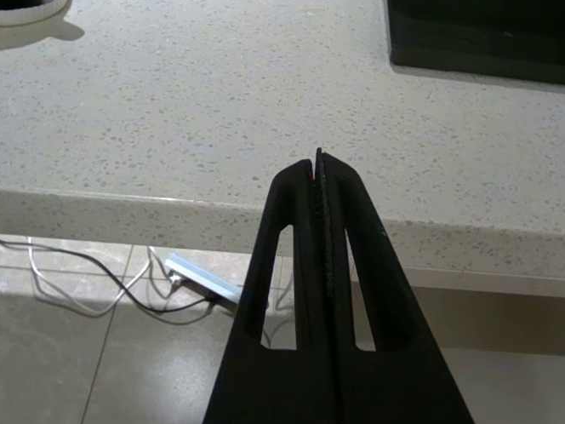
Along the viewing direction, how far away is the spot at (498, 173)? 13.1 inches.
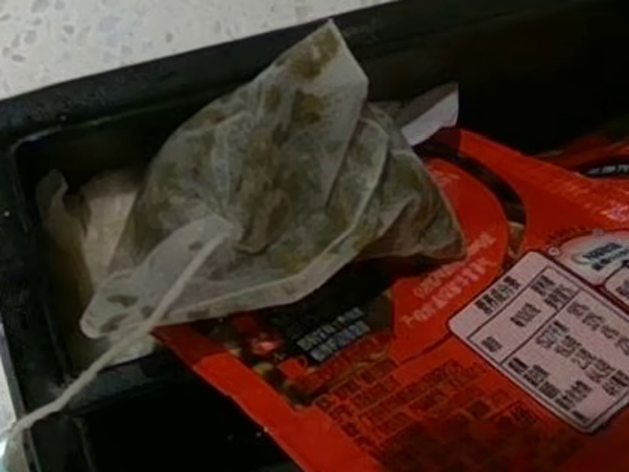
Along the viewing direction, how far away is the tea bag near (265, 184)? 4.7 inches.
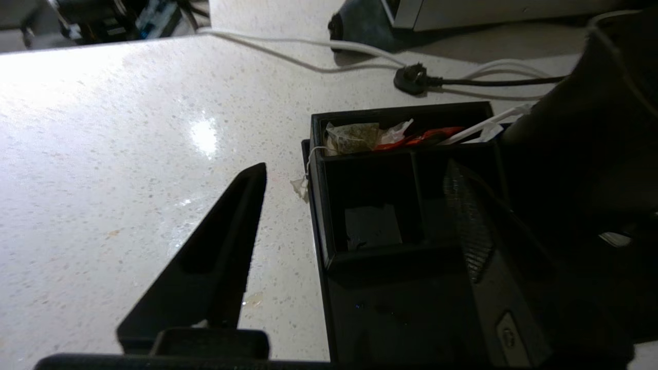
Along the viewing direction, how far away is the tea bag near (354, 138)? 10.3 inches.
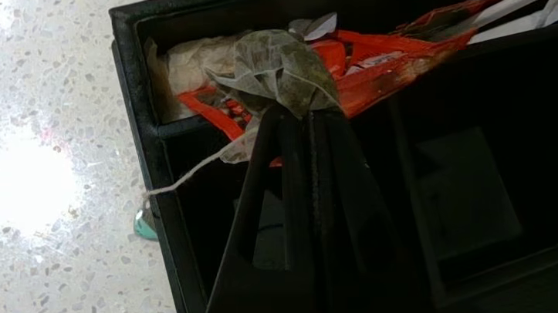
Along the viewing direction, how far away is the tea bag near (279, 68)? 5.2 inches.
